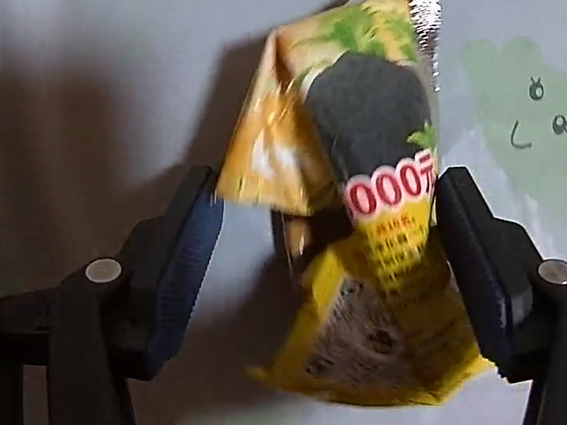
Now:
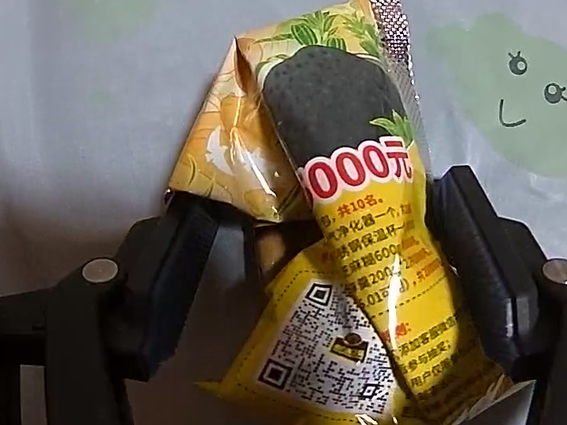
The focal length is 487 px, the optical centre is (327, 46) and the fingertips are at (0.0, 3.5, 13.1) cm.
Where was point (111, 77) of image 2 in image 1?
[152, 17]
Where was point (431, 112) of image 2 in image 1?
[452, 118]
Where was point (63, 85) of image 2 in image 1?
[99, 15]
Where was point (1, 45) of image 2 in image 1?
out of view
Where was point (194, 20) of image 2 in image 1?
out of view
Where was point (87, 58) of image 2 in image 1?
out of view
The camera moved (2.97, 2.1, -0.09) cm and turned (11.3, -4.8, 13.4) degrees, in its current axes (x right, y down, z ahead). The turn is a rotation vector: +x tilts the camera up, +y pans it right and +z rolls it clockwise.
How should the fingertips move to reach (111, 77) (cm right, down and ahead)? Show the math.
Match in image 1: (152, 17)
Lens distortion: too large to triangulate
Depth by eye ≈ 14.8 cm
Right of the camera ≈ -7.1 cm
Down from the camera ≈ 1.0 cm
From the fingertips = (right, down, depth) - fingertips = (-7.1, 1.0, 14.8) - (0.0, 3.5, 13.1) = (-7.1, -2.5, 1.7) cm
Between the fingers? no
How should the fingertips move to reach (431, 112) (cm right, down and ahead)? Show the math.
Match in image 1: (452, 118)
Lens distortion: small
With the camera's turn undone = (452, 118) rotated by (-11.3, 4.8, -13.4) degrees = (529, 184)
Parallax in x = 529 - 431 = 98 px
Pixels from centre = 529 - 327 = 202 px
Depth = (focal length · move right - pixels from centre · move ahead) / parallax = (487 · 2.97 - 202 · (-0.09)) / 98 = (1446.39 - (-18.18)) / 98 = 1464.57 / 98 = 14.9 cm
Right of the camera = (x - centre x) · depth / focal length = (431 - 327) · 14.9 / 487 = 3.2 cm
Down from the camera = (y - centre y) · depth / focal length = (112 - 46) · 14.9 / 487 = 2.0 cm
From the fingertips = (right, down, depth) - fingertips = (3.2, 2.0, 14.9) - (0.0, 3.5, 13.1) = (3.2, -1.5, 1.8) cm
Between the fingers? no
